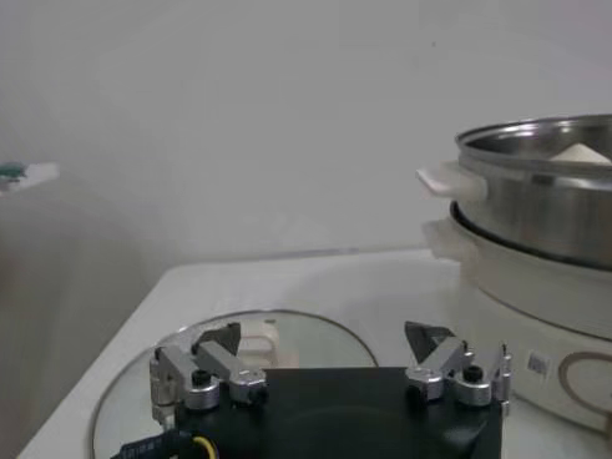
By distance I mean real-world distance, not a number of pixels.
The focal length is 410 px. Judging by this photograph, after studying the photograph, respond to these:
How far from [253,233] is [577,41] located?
0.57m

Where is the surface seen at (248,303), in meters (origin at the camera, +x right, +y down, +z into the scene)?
(-0.080, 0.104, 0.572)

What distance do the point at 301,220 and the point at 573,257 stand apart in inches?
18.27

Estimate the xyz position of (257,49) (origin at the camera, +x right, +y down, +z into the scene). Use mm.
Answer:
(-73, -268, 612)

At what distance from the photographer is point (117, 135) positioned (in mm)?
662

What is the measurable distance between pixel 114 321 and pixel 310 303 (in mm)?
445

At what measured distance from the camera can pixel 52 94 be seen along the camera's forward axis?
0.64 metres

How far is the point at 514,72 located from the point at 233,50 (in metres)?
0.42

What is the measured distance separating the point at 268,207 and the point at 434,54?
34.9cm

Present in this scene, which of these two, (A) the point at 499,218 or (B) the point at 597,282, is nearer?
(B) the point at 597,282

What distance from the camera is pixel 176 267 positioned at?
0.71 m

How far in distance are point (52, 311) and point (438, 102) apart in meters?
0.79

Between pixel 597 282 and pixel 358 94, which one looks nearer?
pixel 597 282

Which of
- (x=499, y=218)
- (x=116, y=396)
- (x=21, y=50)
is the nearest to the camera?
(x=499, y=218)

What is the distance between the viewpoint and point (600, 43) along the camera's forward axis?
1.964ft

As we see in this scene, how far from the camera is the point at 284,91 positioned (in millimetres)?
632

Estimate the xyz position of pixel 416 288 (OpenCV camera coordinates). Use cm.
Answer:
(15.5, 8.3, 57.3)

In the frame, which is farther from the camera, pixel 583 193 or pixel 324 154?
pixel 324 154

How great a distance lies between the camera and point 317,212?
69.6cm

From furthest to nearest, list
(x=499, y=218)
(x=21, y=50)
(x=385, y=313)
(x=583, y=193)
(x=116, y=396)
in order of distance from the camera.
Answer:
1. (x=21, y=50)
2. (x=385, y=313)
3. (x=116, y=396)
4. (x=499, y=218)
5. (x=583, y=193)

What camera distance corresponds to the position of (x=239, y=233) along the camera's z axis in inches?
28.09

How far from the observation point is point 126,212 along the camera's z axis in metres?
0.71

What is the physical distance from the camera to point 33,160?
2.226 feet
